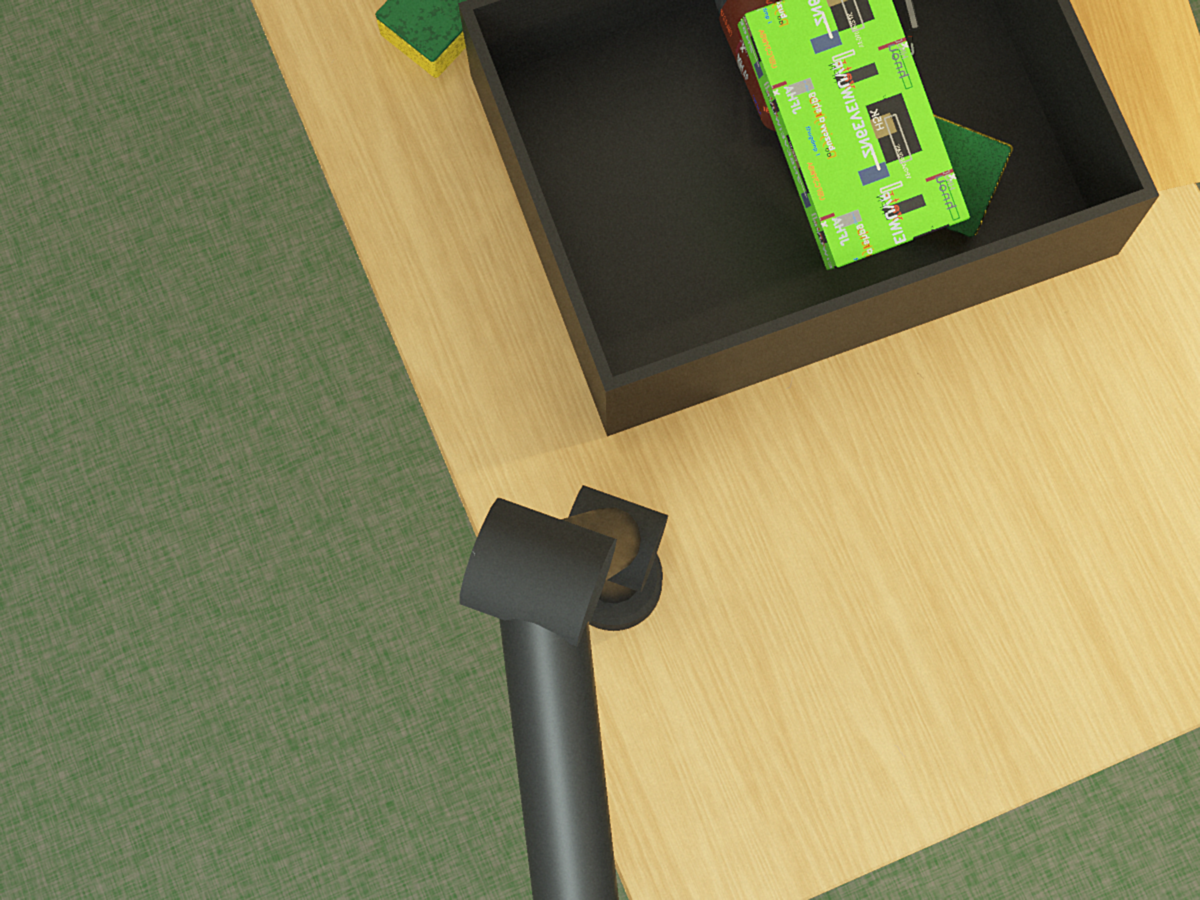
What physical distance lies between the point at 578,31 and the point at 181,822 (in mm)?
943

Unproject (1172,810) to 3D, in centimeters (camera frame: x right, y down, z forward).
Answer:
(56.7, 35.7, 202.1)

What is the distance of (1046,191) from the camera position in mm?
1508

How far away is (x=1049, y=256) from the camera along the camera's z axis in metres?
1.432

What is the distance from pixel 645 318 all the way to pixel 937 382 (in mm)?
217

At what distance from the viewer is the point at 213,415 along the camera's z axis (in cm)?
213.1

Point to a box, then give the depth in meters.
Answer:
[852, 124], 1.396 meters

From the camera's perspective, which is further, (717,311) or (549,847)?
(717,311)

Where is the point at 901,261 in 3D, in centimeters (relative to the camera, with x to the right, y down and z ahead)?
(22.1, -13.8, 149.6)

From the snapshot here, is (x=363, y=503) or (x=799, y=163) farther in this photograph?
(x=363, y=503)

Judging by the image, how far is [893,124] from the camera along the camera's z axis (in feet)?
4.588

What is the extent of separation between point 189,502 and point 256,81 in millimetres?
472

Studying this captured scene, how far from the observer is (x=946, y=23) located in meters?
1.542

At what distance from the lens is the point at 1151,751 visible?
203.5cm

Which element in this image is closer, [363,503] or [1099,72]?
[1099,72]

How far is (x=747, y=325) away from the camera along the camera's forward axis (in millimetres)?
1486

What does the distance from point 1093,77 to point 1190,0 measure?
35.97 inches

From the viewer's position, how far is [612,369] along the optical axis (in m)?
1.479
